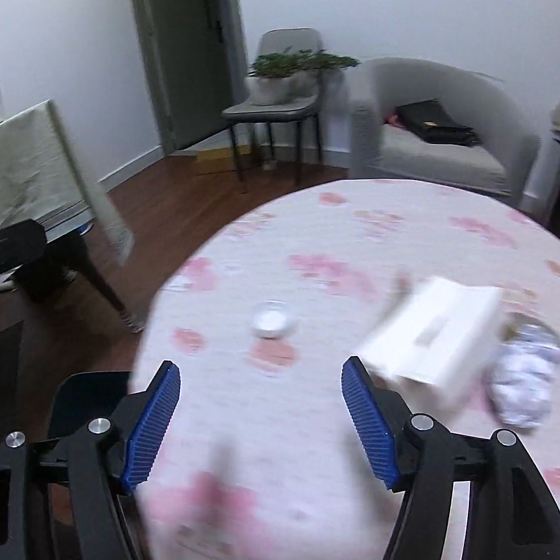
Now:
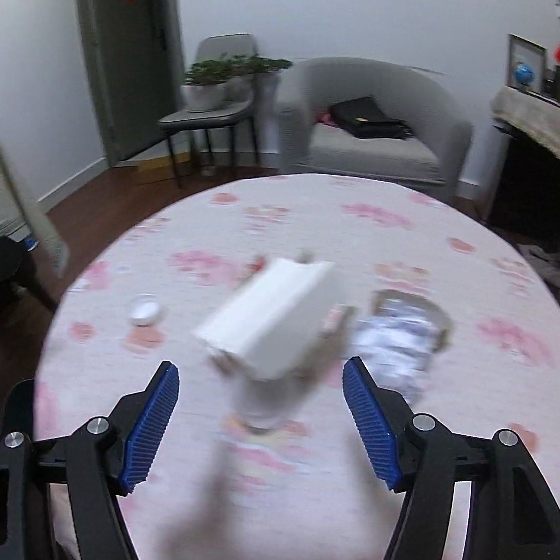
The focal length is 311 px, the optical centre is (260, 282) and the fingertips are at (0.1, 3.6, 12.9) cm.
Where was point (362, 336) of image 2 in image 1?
[511, 361]
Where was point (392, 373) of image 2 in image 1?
[534, 398]
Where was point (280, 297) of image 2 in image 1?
[457, 322]
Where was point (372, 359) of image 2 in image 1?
[522, 384]
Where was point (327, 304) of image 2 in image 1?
[492, 330]
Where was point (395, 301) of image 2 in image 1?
[532, 327]
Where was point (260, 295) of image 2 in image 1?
[429, 317]
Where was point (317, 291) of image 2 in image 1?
[492, 318]
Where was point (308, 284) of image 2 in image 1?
[485, 310]
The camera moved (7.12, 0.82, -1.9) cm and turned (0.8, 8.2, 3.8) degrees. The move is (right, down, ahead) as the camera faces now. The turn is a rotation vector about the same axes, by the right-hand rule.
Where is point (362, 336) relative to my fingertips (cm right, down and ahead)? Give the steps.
Same point in image 1: (511, 361)
Lens distortion: too large to triangulate
Depth by eye ~ 17.0 cm
Right of the camera ~ 5.9 cm
Down from the camera ~ 3.1 cm
Offset = (right, down, depth) - fingertips = (5.9, 3.1, 17.0) - (0.1, 3.6, 12.9) = (5.8, -0.5, 4.1) cm
Between the fingers? no
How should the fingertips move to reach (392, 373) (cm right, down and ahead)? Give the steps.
Same point in image 1: (534, 398)
Lens distortion: too large to triangulate
Depth by eye ~ 15.3 cm
Right of the camera ~ 7.2 cm
Down from the camera ~ 5.0 cm
Offset = (right, down, depth) - fingertips = (7.2, 5.0, 15.3) - (0.1, 3.6, 12.9) = (7.1, 1.4, 2.4) cm
Between the fingers? no
